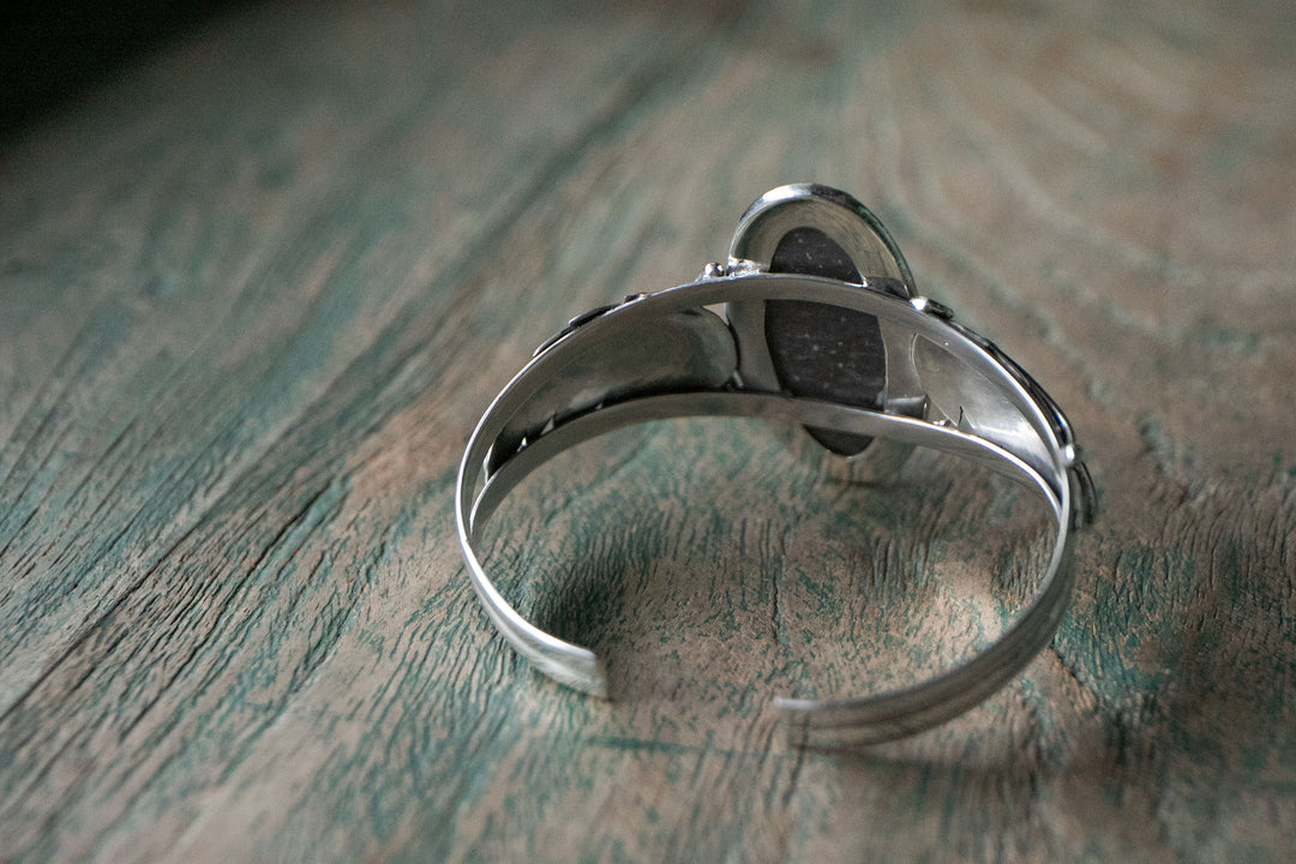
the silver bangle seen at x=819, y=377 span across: 6 cm
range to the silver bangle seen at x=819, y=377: 19 cm
